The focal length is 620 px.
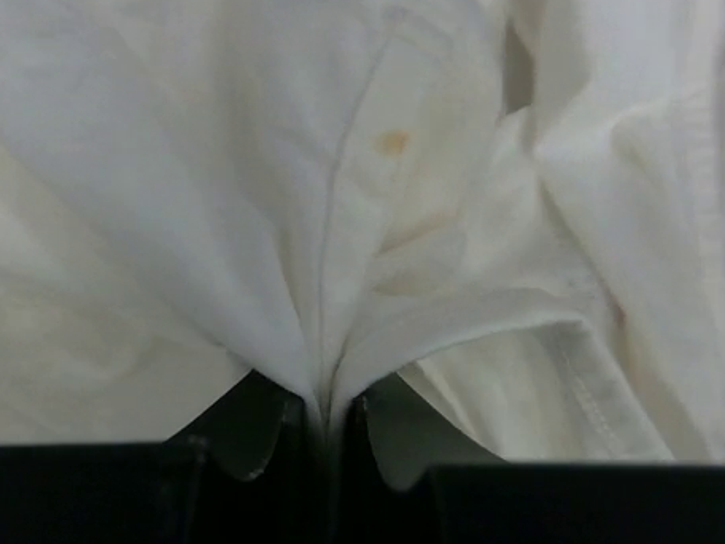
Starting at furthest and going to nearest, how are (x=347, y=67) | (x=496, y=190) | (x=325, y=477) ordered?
(x=496, y=190)
(x=347, y=67)
(x=325, y=477)

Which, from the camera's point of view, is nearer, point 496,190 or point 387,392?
point 387,392

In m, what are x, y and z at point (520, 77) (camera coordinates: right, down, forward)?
(0.053, -0.066, 0.212)

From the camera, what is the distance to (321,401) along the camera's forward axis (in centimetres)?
9.6

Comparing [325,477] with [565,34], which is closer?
[325,477]

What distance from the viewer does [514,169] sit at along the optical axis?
0.196 metres

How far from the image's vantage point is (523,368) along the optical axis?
0.190 meters

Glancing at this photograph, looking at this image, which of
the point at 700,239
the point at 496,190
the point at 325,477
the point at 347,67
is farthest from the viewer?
the point at 700,239

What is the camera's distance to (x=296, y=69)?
0.538 ft

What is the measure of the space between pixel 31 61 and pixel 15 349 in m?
0.085

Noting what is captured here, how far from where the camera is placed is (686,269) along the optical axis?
8.40 inches

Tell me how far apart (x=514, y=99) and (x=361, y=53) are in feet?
0.218

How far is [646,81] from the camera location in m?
0.213

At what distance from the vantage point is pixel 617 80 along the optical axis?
20.6 centimetres

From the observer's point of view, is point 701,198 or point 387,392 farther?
point 701,198

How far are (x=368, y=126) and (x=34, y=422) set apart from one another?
134 millimetres

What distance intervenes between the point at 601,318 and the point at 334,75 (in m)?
0.116

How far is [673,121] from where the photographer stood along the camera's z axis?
8.69 inches

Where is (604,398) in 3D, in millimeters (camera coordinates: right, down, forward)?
(74, 39, 196)

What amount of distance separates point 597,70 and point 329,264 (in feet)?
0.406

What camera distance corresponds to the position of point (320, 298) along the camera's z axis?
124mm

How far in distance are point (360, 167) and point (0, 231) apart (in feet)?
0.355

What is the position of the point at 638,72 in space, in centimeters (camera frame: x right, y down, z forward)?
(9.2, -6.7, 21.1)
